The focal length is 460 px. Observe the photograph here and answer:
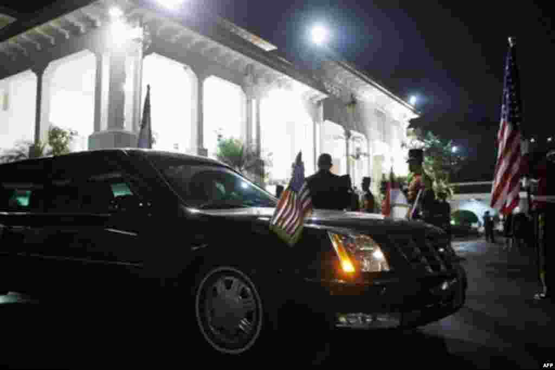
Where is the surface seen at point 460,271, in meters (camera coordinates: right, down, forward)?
(1.37, 0.65, 3.46)

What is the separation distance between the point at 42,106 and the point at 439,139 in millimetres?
35163

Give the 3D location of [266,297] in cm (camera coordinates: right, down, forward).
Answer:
(-7, 70, 290)

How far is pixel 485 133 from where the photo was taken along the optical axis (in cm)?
5591

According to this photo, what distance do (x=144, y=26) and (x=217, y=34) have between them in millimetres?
2616

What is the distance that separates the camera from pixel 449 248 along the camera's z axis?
3570 mm

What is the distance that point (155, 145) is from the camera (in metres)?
16.0

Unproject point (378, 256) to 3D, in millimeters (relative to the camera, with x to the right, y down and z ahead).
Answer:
(639, 454, 2930)

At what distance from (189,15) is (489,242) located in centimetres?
1510

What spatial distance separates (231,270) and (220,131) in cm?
1402

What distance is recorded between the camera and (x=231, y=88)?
1741 centimetres

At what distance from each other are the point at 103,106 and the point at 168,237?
1074cm

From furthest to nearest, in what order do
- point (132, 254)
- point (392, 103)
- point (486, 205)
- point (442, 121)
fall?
point (442, 121) → point (486, 205) → point (392, 103) → point (132, 254)

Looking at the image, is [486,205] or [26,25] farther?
[486,205]

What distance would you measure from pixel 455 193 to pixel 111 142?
39.0 metres

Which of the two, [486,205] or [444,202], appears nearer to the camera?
[444,202]

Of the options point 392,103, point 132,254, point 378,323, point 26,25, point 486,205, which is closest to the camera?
point 378,323

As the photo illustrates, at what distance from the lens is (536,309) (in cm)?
488

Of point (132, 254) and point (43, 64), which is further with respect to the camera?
point (43, 64)

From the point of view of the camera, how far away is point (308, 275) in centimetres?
285

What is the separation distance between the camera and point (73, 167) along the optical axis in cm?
400

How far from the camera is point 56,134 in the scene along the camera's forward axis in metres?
13.7

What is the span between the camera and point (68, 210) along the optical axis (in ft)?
12.5
